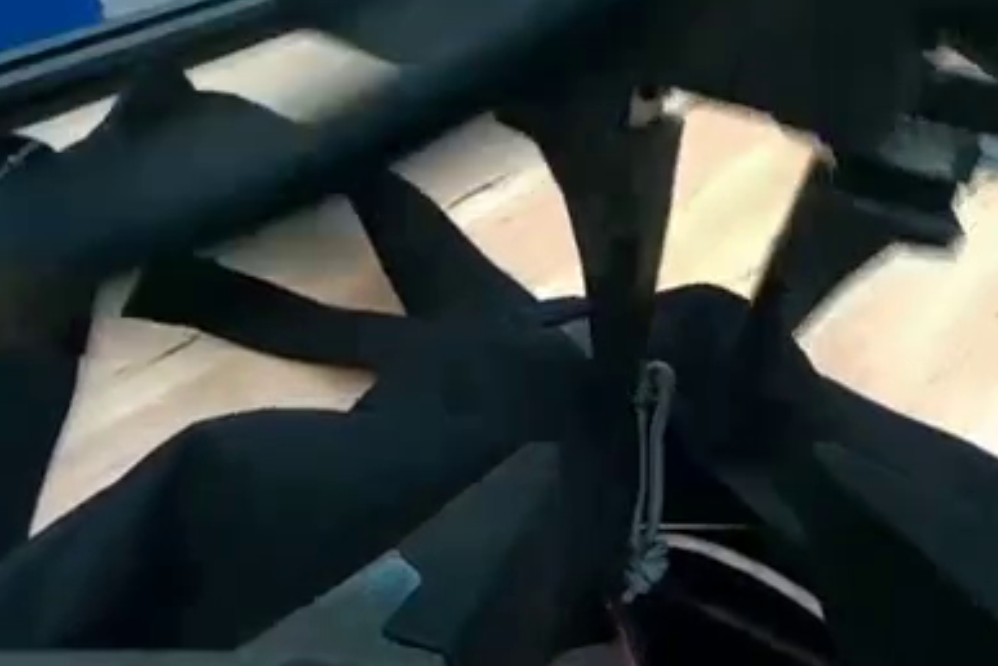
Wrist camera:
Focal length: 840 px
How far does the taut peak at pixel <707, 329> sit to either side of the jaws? 1.5 centimetres right.
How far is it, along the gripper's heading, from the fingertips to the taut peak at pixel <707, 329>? 11.5 centimetres.
